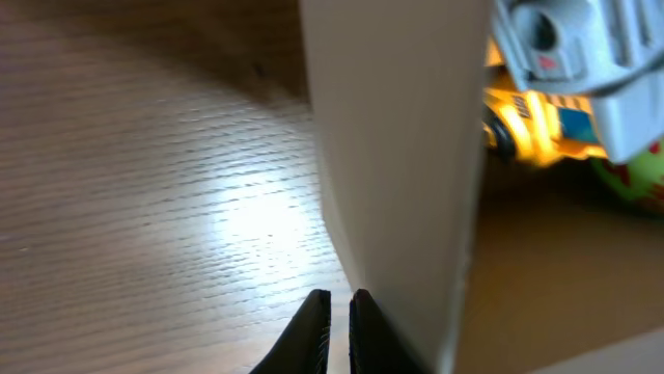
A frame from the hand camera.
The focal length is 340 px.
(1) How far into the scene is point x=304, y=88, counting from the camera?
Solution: 13.4 centimetres
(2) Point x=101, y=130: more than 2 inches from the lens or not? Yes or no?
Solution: yes
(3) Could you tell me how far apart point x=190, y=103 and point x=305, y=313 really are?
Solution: 9.0 centimetres
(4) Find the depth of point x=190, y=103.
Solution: 12.4 centimetres
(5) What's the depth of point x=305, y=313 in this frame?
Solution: 7.7 centimetres
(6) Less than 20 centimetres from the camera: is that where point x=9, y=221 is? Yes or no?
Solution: yes
